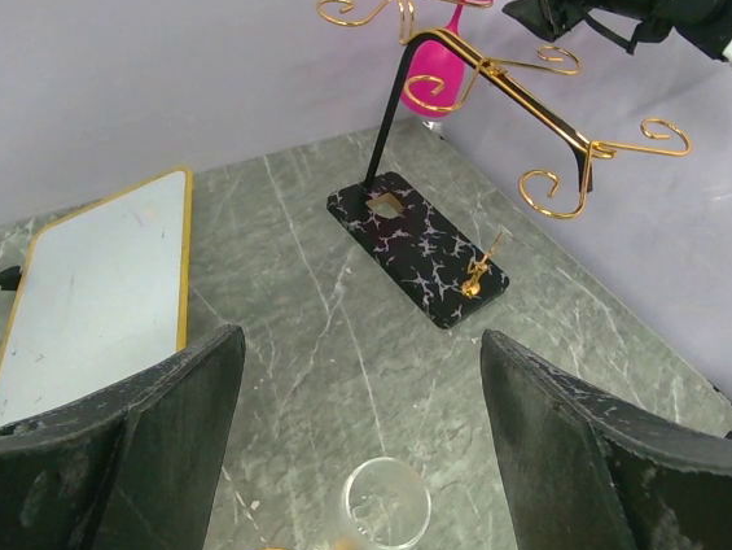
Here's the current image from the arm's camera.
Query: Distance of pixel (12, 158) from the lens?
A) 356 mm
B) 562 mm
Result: B
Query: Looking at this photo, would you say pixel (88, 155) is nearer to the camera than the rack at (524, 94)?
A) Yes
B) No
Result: B
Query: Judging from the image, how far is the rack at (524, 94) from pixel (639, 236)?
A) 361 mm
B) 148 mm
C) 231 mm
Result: A
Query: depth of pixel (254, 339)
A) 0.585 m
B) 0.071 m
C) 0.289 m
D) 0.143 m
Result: A
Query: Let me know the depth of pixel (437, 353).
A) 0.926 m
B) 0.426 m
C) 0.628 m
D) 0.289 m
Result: C
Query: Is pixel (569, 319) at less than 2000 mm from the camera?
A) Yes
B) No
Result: A
